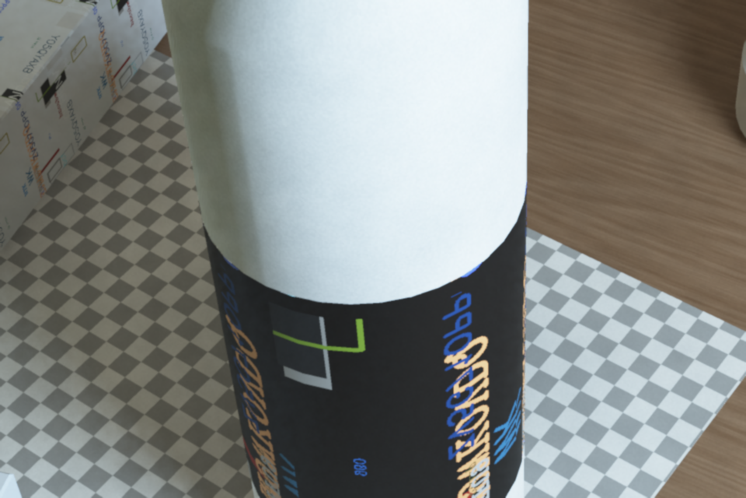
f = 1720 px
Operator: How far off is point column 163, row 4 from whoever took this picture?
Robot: 40.0cm
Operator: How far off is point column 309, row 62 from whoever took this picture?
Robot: 37.6cm
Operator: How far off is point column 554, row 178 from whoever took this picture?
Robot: 67.9cm
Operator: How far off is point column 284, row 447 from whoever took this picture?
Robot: 49.1cm
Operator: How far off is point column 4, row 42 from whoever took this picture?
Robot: 67.5cm
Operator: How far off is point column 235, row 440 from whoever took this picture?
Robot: 60.0cm
